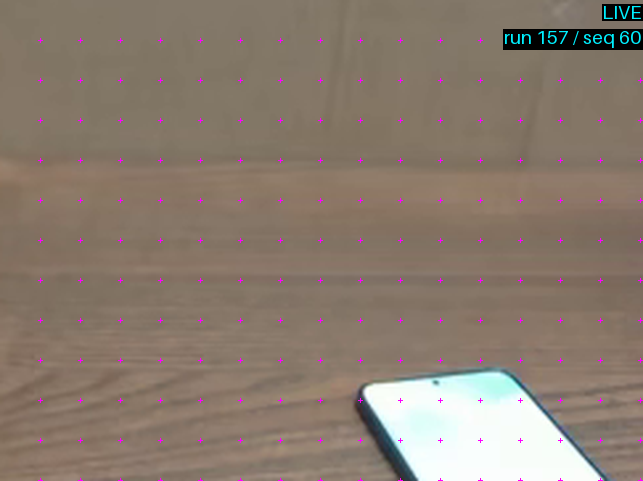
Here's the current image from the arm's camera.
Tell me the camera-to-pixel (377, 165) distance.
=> Around 25.1 inches.
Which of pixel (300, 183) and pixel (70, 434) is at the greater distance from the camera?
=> Pixel (300, 183).
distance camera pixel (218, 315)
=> Around 17.3 inches.
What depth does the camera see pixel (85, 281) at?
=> Around 17.7 inches.
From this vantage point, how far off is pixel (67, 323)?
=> Around 16.3 inches.
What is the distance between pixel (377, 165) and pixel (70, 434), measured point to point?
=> Around 13.8 inches.
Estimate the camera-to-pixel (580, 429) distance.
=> Around 15.9 inches.
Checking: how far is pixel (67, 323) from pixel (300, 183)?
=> Around 8.9 inches.
